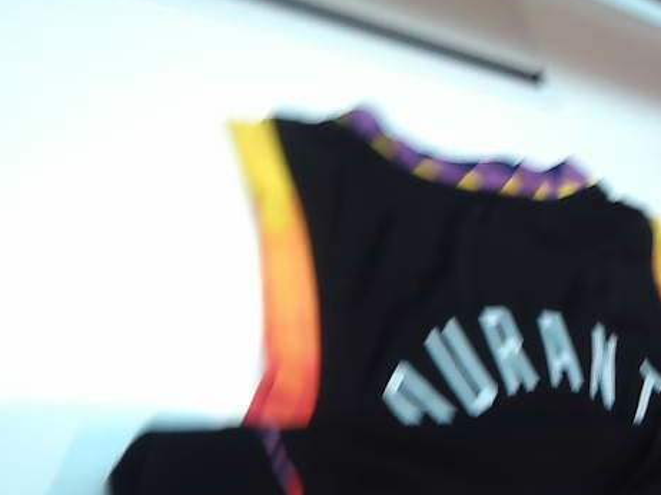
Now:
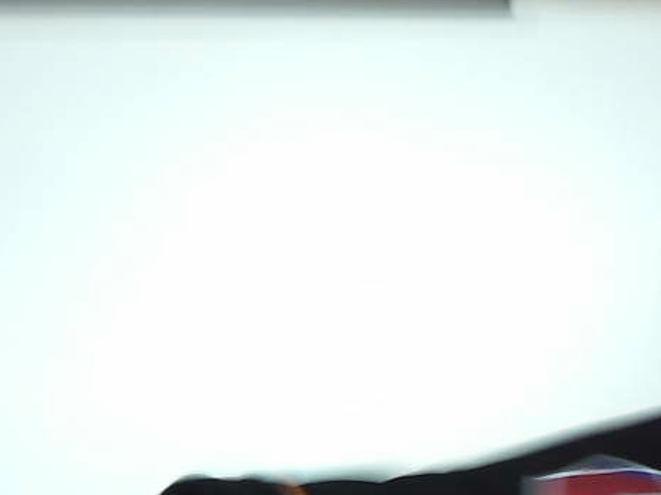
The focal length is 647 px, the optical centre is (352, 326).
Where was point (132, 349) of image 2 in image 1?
[141, 333]
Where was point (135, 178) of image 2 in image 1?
[170, 135]
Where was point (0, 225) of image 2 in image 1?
[13, 151]
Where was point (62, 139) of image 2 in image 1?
[96, 67]
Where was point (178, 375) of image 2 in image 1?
[186, 373]
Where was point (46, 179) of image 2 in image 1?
[72, 110]
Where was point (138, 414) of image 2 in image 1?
[138, 409]
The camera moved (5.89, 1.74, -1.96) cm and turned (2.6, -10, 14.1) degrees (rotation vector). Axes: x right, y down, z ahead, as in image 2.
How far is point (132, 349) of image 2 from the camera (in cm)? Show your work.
In image 1: (141, 333)
Lens distortion: small
Without the rotation = (141, 333) rotated by (-2.6, 10, -14.1) degrees = (270, 397)
Parallax in x = 270 − 132 = 138 px
Pixels from centre = 270 − 352 = -82 px
Depth = (focal length × move right − pixels from centre × move ahead) ÷ parallax = (647 × 5.89 − (-82) × (-1.96)) ÷ 138 = (3810.83 − 160.72) ÷ 138 = 3650.11 ÷ 138 = 26.5 cm
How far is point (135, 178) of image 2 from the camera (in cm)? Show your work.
In image 1: (170, 135)
Lens distortion: small
Without the rotation = (170, 135) rotated by (-2.6, 10, -14.1) degrees = (252, 207)
Parallax in x = 252 − 135 = 117 px
Pixels from centre = 252 − 352 = -100 px
Depth = (focal length × move right − pixels from centre × move ahead) ÷ parallax = (647 × 5.89 − (-100) × (-1.96)) ÷ 117 = (3810.83 − 196) ÷ 117 = 3614.83 ÷ 117 = 30.9 cm
